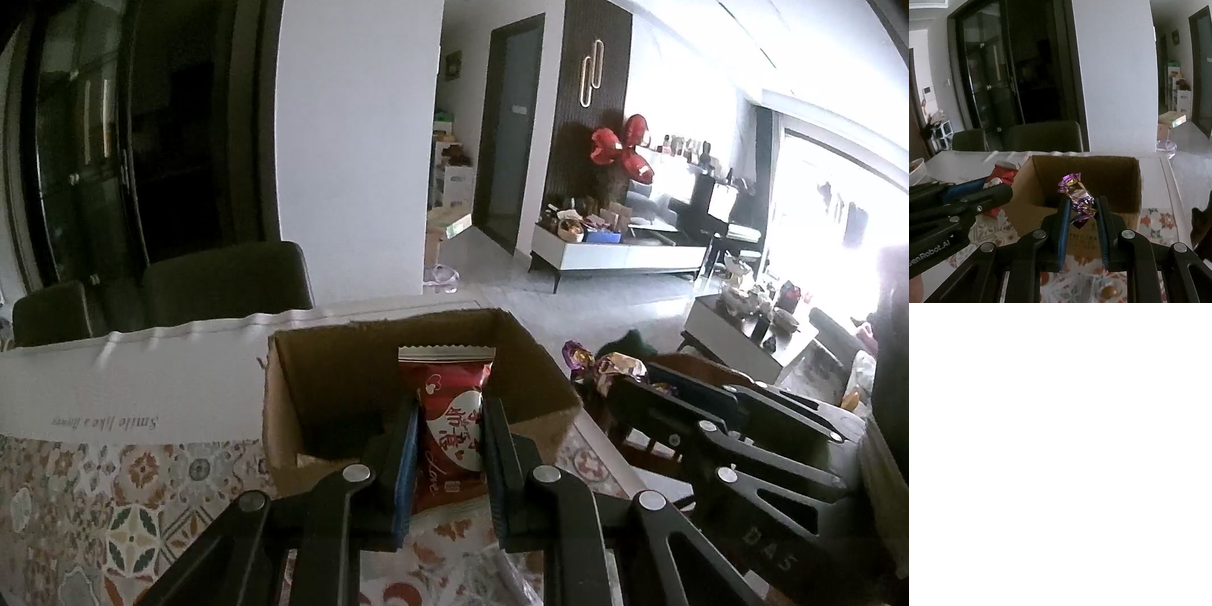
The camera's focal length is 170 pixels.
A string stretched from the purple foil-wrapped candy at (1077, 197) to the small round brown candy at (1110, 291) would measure 0.227m.
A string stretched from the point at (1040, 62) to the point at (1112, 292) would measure 1.722m.
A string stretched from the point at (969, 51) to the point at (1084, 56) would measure 1.406m.
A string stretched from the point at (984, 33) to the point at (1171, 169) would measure 2.066m.
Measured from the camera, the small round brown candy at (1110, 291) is 0.209m away.
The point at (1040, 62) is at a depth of 1.516m.
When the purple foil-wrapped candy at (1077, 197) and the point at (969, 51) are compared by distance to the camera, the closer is the purple foil-wrapped candy at (1077, 197).
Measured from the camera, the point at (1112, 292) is 0.208m away.
